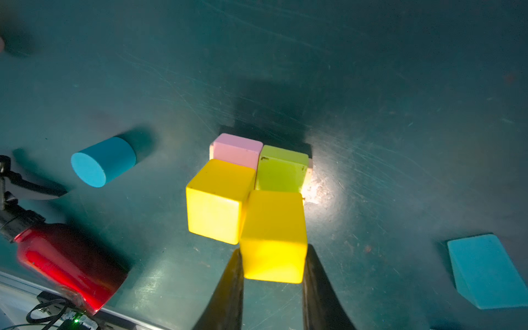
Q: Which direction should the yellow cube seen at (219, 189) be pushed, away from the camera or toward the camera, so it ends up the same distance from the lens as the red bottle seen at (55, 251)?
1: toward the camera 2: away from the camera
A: 2
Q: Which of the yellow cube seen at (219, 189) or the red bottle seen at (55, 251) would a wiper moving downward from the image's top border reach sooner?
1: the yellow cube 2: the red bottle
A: 1
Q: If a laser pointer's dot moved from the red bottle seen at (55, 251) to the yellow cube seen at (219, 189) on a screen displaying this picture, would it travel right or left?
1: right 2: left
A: 1
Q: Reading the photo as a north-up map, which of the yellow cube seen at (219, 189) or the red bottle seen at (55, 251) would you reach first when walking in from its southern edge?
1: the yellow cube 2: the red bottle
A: 2
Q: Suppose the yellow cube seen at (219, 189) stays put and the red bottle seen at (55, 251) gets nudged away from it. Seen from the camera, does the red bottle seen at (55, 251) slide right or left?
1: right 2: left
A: 2
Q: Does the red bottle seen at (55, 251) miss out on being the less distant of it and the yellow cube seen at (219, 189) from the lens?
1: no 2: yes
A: 2
